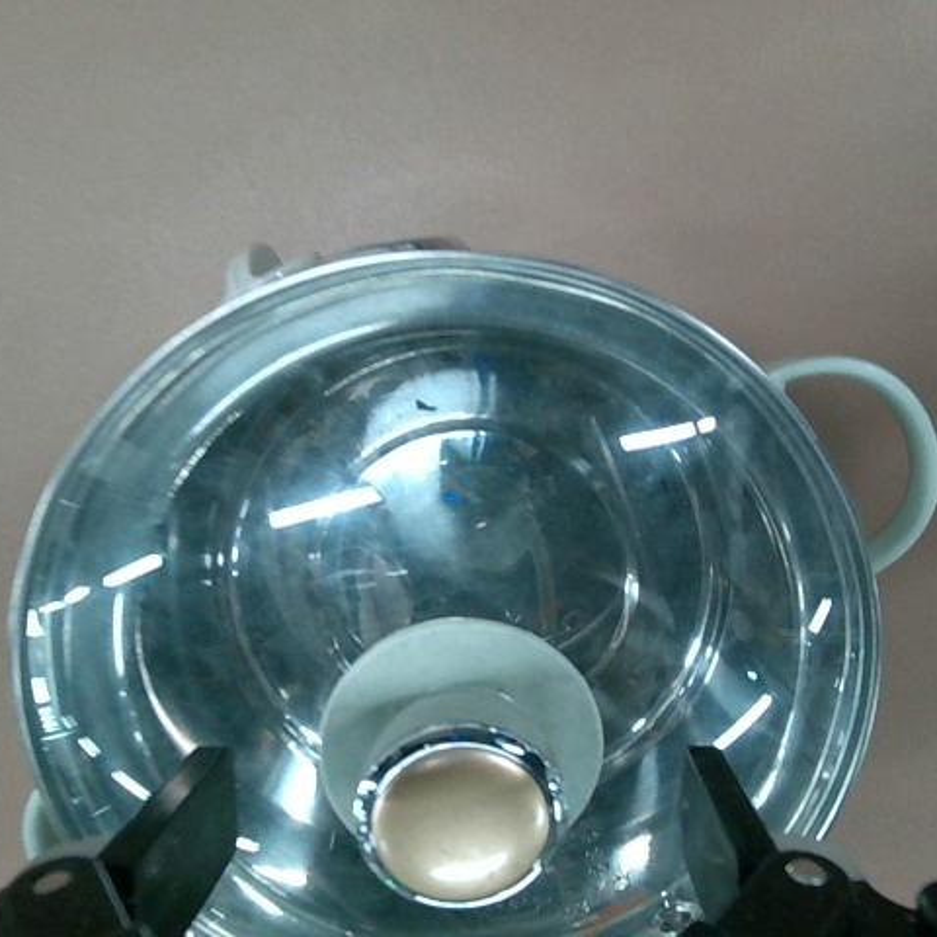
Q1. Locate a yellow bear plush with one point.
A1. I can't see the yellow bear plush here.

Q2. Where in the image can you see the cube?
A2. I don't see any cube in this image.

